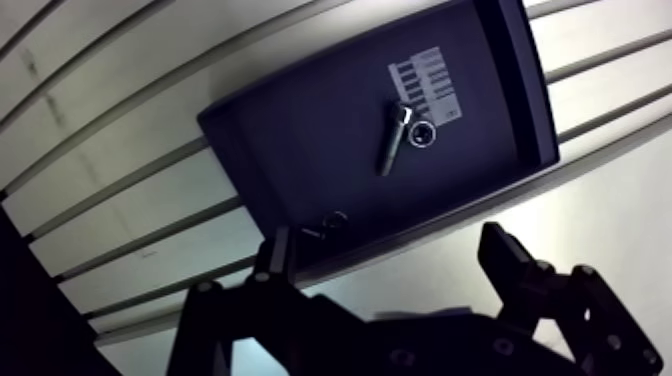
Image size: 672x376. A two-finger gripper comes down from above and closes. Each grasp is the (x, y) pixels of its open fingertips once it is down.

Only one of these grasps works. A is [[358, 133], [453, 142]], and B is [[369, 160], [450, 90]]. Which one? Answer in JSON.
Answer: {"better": "A", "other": "slips"}

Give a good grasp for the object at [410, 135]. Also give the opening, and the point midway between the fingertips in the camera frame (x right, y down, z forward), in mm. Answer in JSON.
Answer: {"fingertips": [[375, 88], [418, 166]], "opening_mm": 61, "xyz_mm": [50, -41, 242]}

